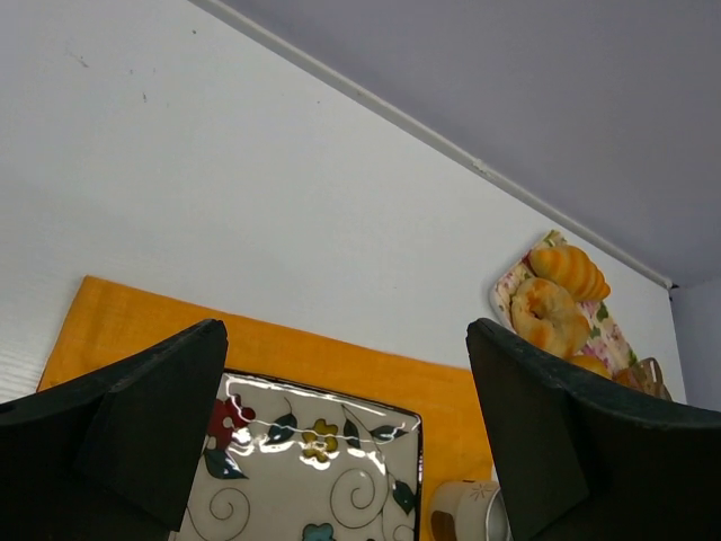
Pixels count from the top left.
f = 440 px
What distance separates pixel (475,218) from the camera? 23.2 in
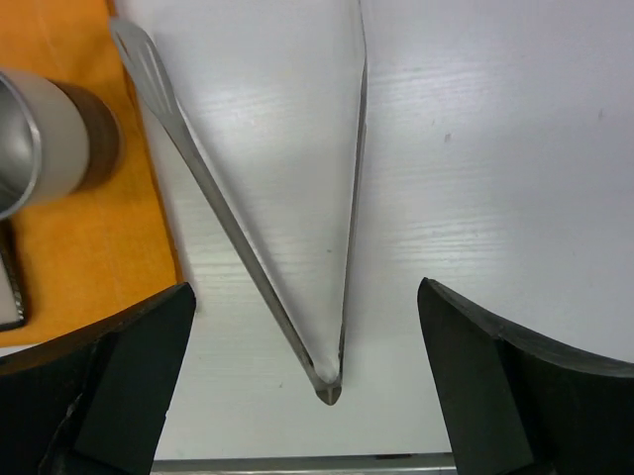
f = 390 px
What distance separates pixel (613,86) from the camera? 8.8 in
